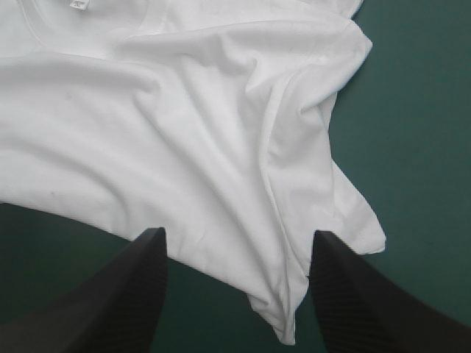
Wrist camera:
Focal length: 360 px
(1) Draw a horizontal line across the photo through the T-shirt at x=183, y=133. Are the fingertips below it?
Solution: Yes.
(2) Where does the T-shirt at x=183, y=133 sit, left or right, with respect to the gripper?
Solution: Left, I think.
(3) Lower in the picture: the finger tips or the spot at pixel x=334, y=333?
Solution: In the picture, the spot at pixel x=334, y=333 appears lower than the finger tips.
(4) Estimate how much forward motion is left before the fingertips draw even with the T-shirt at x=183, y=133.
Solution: Looks like 212 millimeters.
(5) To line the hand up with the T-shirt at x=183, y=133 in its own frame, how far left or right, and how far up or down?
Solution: Move the gripper 48 millimeters left and 21 millimeters down.
